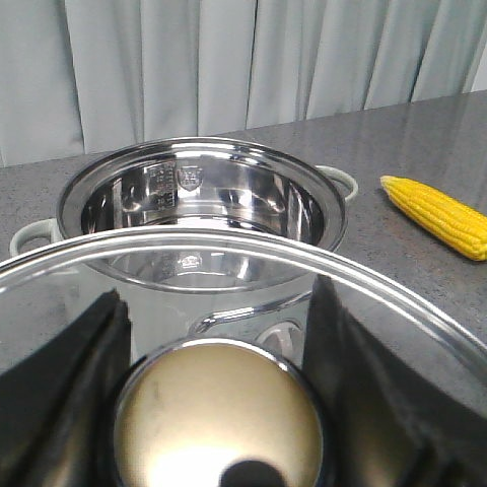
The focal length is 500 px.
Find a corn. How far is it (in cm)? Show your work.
Location: (454, 222)
Endpoints: (429, 231), (450, 197)
Size in pixels = √((450 - 429)² + (231 - 197)²) = 40 px
Physical size ≈ 5.0 cm
Distance = focal length × physical size / size in pixels = 500 × 5.0 / 40 = 62.5 cm
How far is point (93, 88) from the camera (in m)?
0.71
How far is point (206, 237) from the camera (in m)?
0.20
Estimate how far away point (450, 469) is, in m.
0.06
